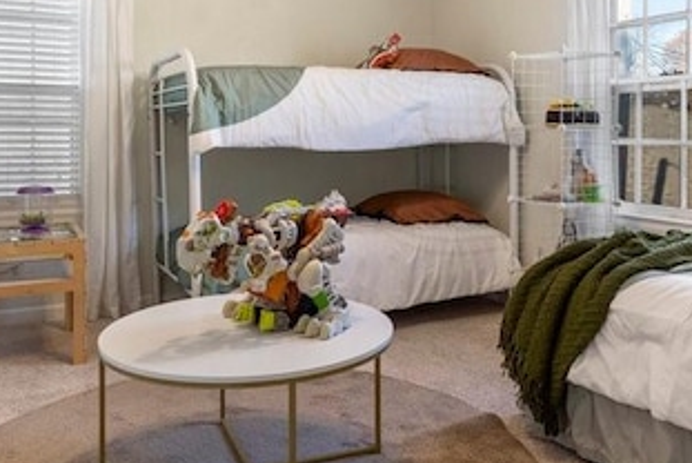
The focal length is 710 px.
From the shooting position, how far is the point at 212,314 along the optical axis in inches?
95.7

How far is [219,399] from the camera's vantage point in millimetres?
3067

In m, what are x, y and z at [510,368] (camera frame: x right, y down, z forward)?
(0.60, 0.48, 2.66)

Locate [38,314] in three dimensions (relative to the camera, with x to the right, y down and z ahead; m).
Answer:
(-1.78, 0.46, 4.27)

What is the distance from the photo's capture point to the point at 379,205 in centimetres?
445

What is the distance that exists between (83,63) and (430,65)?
202 centimetres

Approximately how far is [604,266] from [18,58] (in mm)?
3324

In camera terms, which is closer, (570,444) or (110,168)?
(570,444)

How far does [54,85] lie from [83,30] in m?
0.36

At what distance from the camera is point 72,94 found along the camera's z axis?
13.5 ft

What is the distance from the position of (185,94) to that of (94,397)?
1.49 metres

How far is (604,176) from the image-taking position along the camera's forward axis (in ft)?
12.3

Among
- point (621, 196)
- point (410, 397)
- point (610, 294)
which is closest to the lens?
point (610, 294)

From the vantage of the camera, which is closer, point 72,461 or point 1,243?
point 72,461

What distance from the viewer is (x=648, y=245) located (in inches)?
103

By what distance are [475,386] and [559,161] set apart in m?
1.51

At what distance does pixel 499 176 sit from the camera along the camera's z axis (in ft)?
14.9

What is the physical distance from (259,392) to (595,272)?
1526mm

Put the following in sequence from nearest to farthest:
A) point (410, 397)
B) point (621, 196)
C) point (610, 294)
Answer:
point (610, 294), point (410, 397), point (621, 196)

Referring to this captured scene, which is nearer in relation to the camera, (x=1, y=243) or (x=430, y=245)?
(x=1, y=243)

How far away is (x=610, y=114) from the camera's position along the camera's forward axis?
374 cm

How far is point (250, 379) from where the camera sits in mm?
1872

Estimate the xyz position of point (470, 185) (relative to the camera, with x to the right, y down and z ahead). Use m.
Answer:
(0.85, -0.32, 4.82)
